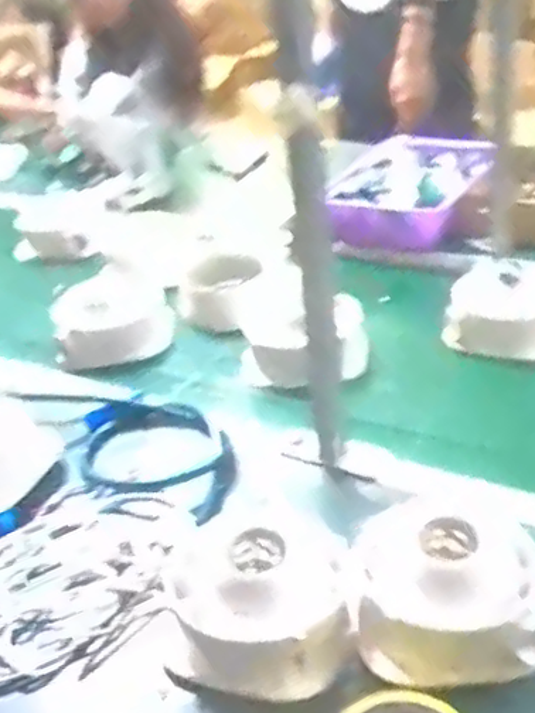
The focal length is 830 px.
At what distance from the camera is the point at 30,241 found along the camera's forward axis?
1.454 m

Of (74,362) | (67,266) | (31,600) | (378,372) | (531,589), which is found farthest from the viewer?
(67,266)

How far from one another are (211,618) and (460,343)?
0.500 m

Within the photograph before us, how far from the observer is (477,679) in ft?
1.804

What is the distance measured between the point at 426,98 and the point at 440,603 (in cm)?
186.6

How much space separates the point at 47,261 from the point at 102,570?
86.8cm

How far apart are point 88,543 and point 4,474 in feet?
0.405

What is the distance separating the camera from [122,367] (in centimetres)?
107.3

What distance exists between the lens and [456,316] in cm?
95.2

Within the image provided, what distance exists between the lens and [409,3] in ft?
6.636

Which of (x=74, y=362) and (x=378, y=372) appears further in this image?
(x=74, y=362)

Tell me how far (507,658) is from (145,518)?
0.342 metres

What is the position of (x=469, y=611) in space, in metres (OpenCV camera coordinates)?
(0.133, 0.169, 0.535)

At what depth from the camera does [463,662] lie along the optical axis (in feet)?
1.826

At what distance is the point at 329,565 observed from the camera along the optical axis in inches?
23.79

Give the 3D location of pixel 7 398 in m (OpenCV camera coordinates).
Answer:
(-0.274, 0.045, 0.891)

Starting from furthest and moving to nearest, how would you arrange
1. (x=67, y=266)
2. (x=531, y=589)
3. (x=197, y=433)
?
1. (x=67, y=266)
2. (x=197, y=433)
3. (x=531, y=589)

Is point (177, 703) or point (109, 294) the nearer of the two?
point (177, 703)

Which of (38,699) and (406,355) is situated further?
(406,355)

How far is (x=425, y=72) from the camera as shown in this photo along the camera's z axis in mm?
2158

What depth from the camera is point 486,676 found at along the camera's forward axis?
0.551 meters

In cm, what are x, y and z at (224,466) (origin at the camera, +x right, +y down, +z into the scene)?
(-4.1, 10.5, 78.9)

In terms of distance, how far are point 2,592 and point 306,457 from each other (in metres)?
0.304
